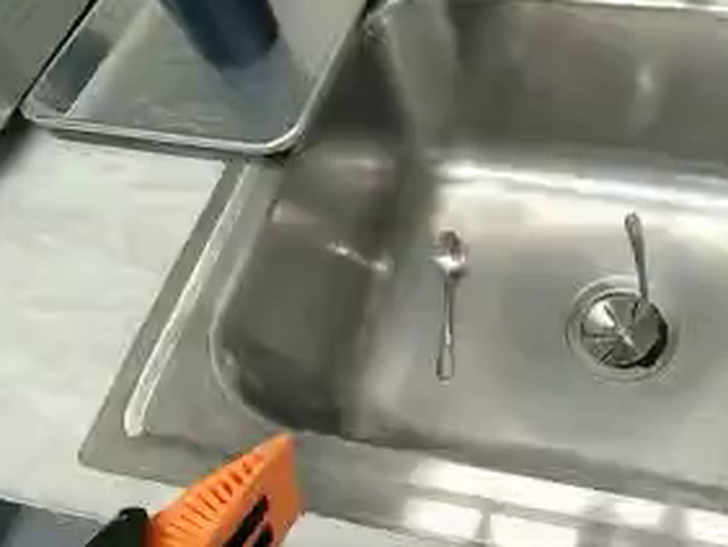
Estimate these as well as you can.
Q: Pixel (530, 254) — depth, in centimeters?
A: 64.2 centimeters
Q: What's the range from the camera to pixel (73, 403), in centimeters?
A: 45.1 centimeters
Q: Pixel (89, 499) and pixel (698, 68): which one is nearer to the camera?
A: Pixel (89, 499)
Q: How far is pixel (644, 359) to pixel (9, 478), in centimeters?
A: 49.2 centimeters
